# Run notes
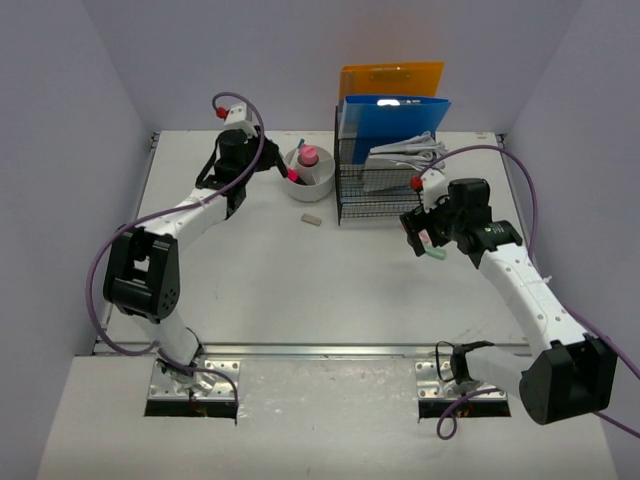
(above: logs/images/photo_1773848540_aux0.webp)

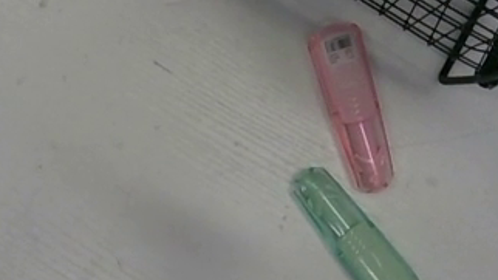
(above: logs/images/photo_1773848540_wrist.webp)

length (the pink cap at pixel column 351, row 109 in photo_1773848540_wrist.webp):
8.4 centimeters
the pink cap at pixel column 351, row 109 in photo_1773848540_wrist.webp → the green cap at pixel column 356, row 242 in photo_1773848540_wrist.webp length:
6.6 centimeters
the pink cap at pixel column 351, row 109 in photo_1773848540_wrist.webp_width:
2.5 centimeters
